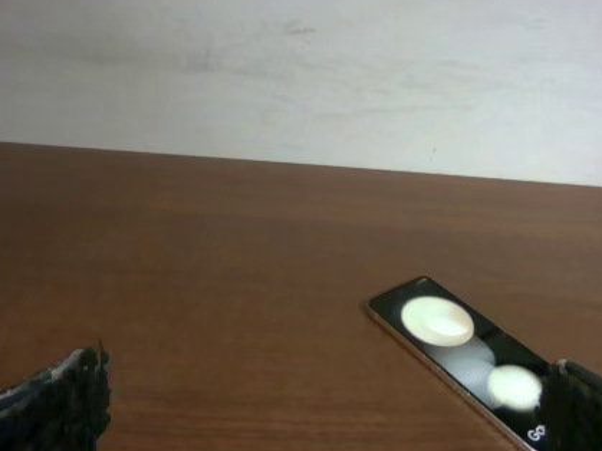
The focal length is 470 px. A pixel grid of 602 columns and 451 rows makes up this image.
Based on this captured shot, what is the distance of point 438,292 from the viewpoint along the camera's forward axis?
0.393 metres

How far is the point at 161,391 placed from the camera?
1.030ft

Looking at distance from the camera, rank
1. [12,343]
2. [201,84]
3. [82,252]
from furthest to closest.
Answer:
1. [201,84]
2. [82,252]
3. [12,343]

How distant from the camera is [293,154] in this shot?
0.635 metres

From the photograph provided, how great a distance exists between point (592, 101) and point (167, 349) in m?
0.564

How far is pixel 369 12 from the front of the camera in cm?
53.6

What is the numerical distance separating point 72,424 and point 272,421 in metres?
0.227

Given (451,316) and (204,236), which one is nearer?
(451,316)

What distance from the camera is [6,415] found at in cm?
7.1

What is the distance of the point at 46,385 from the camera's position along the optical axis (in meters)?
0.080

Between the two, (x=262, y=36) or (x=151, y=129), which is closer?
(x=262, y=36)

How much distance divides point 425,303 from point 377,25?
34.3cm

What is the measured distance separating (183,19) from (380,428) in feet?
1.640

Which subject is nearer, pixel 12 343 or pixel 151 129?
pixel 12 343

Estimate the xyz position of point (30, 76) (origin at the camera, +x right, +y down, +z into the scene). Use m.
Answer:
(-0.345, -0.191, 0.616)

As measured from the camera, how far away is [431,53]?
55.1cm

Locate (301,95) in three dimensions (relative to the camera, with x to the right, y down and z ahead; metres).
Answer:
(0.001, -0.166, 0.594)

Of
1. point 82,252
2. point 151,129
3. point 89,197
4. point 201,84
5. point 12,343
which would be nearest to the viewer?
point 12,343

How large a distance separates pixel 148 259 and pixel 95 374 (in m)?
0.361

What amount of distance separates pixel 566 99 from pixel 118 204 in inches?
21.68

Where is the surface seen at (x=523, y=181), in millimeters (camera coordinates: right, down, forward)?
(304, -60, 614)

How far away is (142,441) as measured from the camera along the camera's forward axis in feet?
0.926

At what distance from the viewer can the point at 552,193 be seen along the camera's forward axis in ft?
1.923
